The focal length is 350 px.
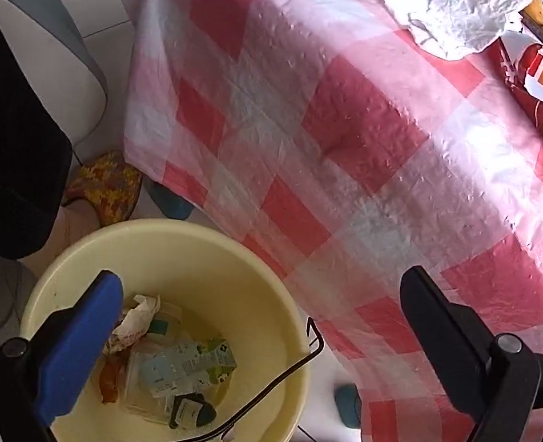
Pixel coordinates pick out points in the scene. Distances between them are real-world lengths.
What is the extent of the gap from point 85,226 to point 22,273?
0.18 meters

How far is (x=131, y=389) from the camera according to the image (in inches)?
14.76

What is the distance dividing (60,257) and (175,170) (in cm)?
16.1

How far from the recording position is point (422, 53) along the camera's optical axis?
17.3 centimetres

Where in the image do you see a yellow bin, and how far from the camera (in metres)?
[256,307], 0.315 metres

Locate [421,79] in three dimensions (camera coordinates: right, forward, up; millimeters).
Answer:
(76, 155, 68)

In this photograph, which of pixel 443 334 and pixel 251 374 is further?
pixel 251 374

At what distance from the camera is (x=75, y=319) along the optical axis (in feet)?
0.26

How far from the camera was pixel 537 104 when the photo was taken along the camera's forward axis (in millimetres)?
173

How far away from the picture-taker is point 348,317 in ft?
0.94

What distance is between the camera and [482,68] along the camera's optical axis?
0.19m

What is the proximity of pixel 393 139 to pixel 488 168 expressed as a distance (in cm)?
4.9

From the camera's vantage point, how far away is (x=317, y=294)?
0.30m

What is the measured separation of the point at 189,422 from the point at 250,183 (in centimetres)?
32.3

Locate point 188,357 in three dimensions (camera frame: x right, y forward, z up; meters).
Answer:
(-0.097, 0.391, -0.165)

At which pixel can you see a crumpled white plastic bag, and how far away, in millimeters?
(462,12), 197 millimeters

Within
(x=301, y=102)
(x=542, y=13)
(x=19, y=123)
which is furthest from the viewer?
(x=542, y=13)

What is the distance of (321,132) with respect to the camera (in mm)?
183

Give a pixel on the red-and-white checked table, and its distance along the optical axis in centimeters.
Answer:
(318,113), 17.6 centimeters

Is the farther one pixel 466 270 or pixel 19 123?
pixel 19 123
